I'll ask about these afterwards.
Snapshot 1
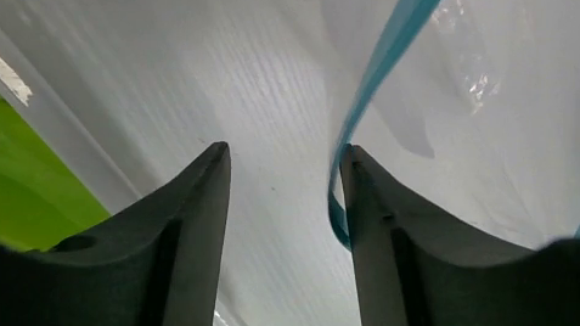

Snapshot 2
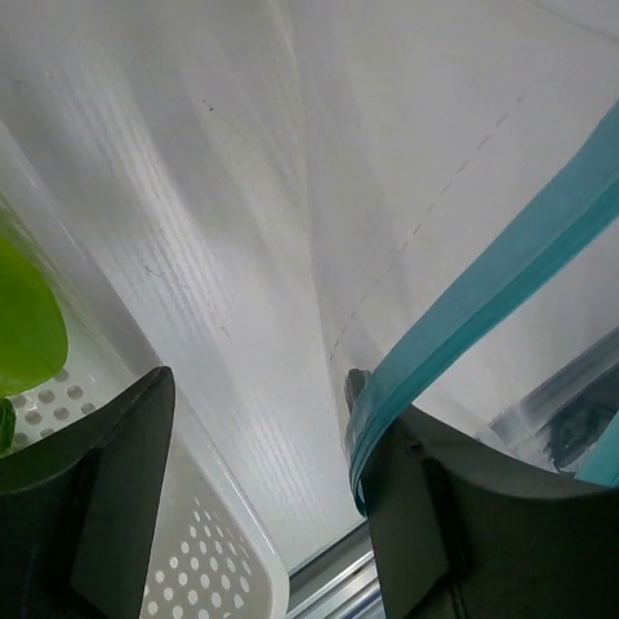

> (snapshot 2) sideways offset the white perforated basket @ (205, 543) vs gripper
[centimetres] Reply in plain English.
Estimate: 3.3cm to the left.
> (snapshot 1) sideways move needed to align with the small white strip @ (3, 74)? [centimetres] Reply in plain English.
I'd say 11.5cm to the left.
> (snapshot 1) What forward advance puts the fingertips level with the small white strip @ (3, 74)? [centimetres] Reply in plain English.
Around 4.5cm to go.
